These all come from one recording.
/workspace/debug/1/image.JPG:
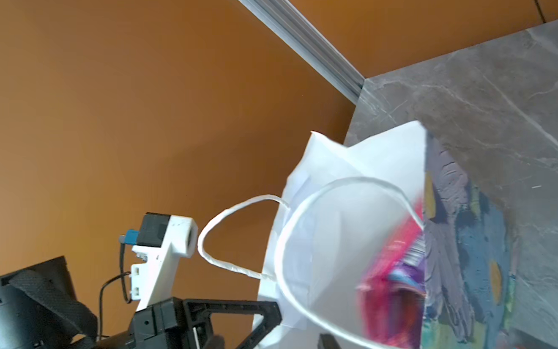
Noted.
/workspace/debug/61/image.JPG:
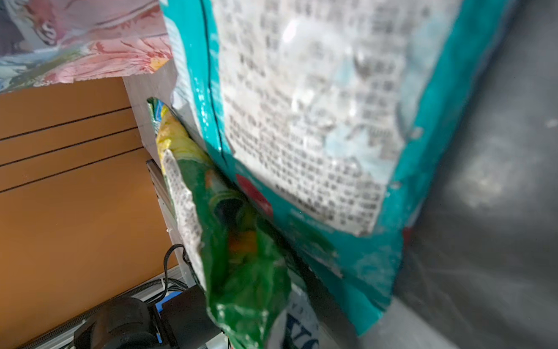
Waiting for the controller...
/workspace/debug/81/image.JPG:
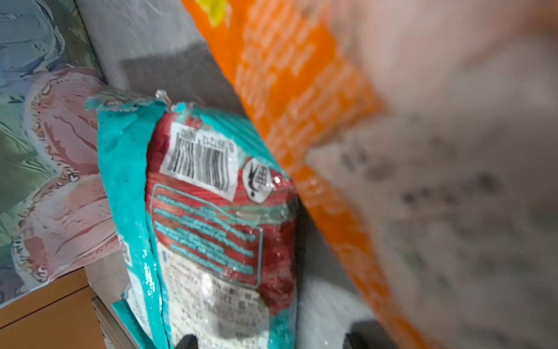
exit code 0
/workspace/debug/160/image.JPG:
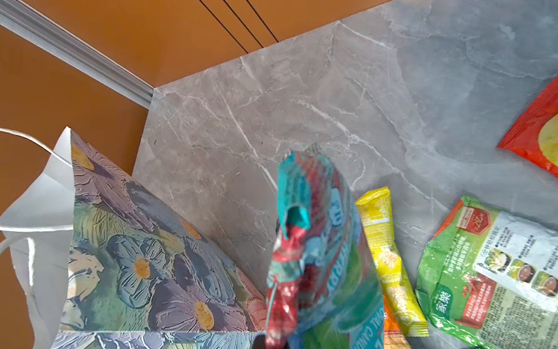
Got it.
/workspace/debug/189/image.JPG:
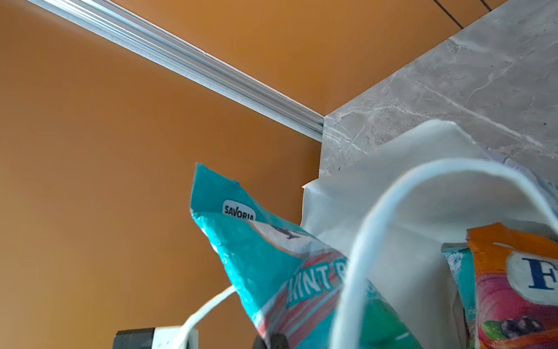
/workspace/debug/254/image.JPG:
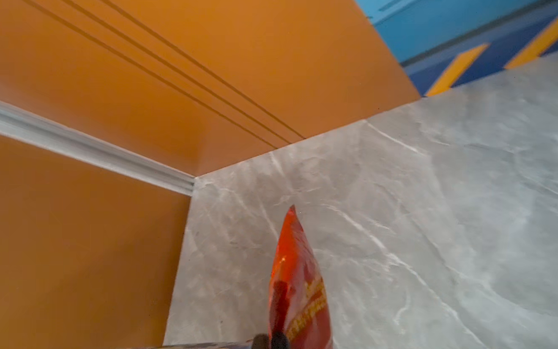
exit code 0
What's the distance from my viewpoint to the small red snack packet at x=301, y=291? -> 0.104 m
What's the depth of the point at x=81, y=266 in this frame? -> 0.599 m
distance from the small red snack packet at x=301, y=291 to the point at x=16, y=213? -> 0.682 m
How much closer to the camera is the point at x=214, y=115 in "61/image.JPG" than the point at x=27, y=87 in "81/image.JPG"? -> 0.068 m
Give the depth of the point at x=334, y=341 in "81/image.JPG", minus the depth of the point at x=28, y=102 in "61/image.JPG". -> -0.316 m
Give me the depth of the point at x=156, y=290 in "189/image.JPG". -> 0.463 m
